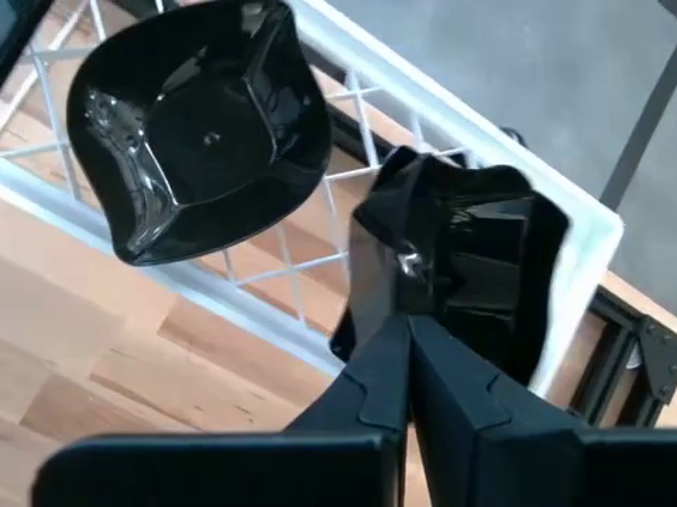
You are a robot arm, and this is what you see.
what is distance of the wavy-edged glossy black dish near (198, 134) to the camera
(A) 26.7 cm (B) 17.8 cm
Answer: (B)
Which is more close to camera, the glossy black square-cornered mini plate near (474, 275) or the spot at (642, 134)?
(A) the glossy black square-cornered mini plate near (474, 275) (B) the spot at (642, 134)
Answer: (A)
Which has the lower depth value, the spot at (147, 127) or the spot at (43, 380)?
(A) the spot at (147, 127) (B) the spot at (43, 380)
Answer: (A)
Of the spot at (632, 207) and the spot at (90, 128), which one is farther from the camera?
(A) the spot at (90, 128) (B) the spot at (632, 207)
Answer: (B)
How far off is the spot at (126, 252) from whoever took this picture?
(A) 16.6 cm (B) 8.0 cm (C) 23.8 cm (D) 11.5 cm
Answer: (A)
